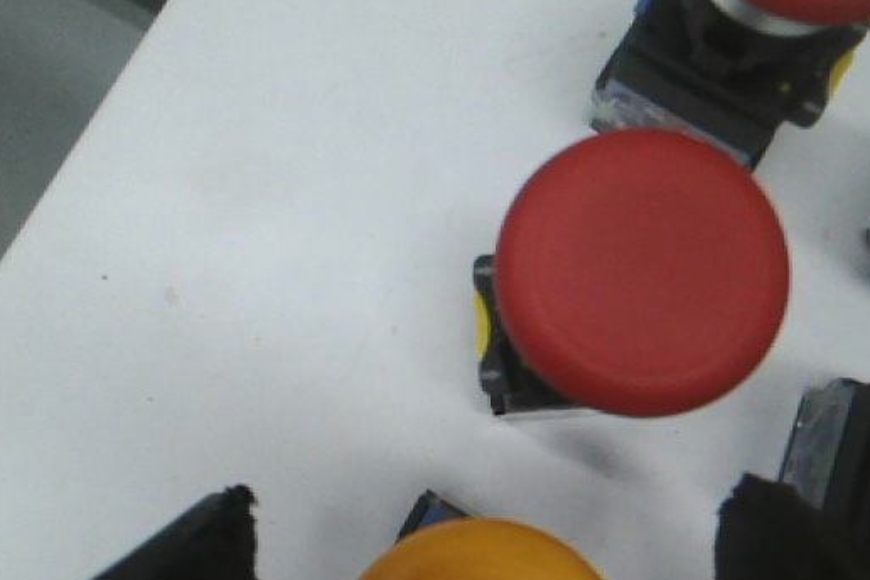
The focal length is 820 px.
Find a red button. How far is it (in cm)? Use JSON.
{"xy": [643, 275], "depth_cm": 10.4}
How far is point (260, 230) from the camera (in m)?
0.18
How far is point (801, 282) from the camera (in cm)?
18.4
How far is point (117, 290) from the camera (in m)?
0.18
